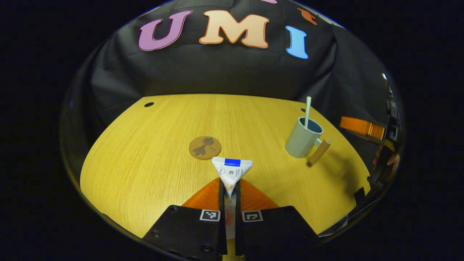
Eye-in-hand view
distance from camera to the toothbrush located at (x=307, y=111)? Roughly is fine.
25 centimetres

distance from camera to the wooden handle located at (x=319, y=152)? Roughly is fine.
21 centimetres

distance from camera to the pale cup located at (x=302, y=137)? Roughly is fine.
24 centimetres

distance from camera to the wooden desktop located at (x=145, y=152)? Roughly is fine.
24 centimetres

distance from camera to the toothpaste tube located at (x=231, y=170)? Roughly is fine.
13 centimetres

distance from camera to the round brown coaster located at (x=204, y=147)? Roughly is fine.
28 centimetres

